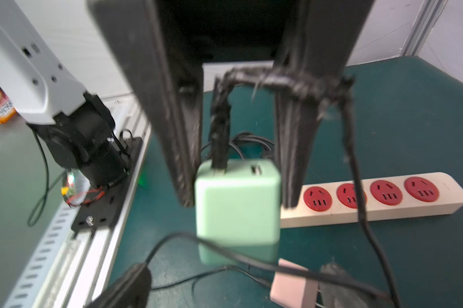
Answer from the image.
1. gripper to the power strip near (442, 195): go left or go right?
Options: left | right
right
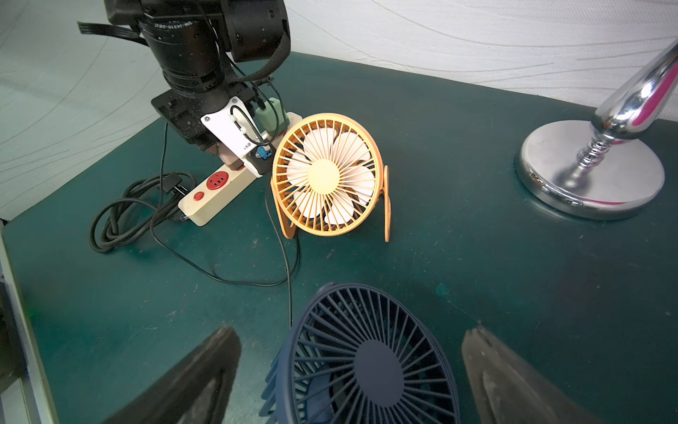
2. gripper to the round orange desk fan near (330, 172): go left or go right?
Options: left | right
left
